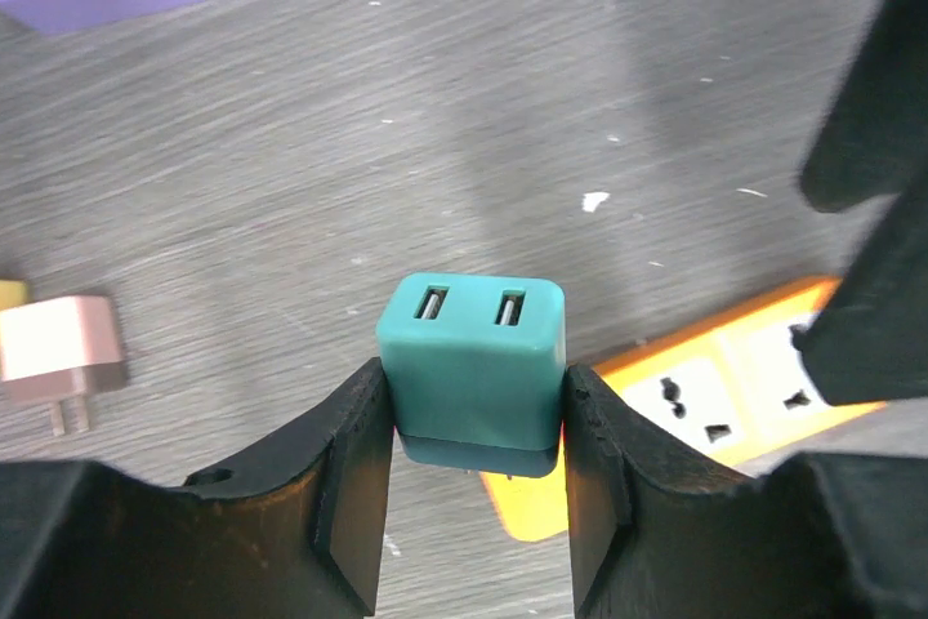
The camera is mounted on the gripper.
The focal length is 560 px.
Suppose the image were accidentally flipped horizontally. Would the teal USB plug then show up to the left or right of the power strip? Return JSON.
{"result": "right"}
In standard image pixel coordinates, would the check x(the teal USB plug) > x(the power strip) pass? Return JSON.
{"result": "no"}
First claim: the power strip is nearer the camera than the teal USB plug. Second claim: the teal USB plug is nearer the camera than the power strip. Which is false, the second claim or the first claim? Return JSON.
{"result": "the first claim"}
